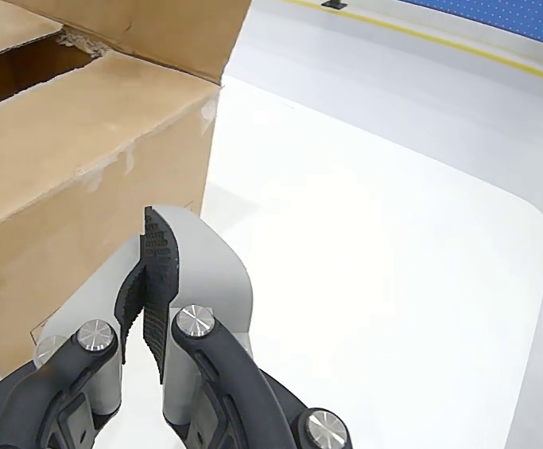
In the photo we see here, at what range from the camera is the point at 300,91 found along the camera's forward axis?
1.959 m

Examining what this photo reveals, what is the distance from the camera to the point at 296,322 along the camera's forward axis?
353 millimetres

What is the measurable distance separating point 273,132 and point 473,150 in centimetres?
152.7

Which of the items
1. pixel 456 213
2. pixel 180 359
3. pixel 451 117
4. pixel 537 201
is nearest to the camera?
pixel 180 359

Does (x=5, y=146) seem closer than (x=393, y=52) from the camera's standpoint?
Yes

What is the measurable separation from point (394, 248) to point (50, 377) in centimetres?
41.5

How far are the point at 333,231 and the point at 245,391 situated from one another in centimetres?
37.8

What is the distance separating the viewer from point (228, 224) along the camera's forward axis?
41.7cm

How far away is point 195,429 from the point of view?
8.7 centimetres

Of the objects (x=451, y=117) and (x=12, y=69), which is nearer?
(x=12, y=69)

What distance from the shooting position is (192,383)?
0.275 ft

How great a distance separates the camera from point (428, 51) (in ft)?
8.280

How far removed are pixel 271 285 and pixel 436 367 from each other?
152 mm

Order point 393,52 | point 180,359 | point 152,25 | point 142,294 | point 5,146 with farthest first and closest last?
point 393,52 > point 152,25 > point 5,146 > point 142,294 > point 180,359

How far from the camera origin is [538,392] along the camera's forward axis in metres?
1.098

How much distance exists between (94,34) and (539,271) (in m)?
0.516

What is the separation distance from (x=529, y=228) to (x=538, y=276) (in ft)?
0.246

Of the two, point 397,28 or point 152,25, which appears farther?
point 397,28

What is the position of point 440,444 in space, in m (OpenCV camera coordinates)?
(0.121, 0.162, 0.312)

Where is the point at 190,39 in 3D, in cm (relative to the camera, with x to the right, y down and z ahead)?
(-6.5, -14.5, 29.8)

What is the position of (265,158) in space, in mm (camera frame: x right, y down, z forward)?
(-15, -82, 514)

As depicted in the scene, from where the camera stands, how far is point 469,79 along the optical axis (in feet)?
7.680

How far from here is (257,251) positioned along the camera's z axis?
401mm
